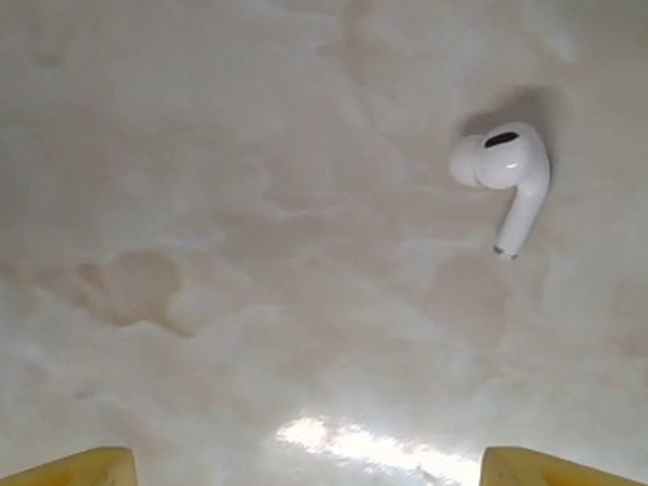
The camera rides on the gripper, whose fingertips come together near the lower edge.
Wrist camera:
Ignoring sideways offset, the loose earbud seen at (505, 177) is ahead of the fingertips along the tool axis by 0.08 m.
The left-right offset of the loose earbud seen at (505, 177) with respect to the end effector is 0.05 m to the right.
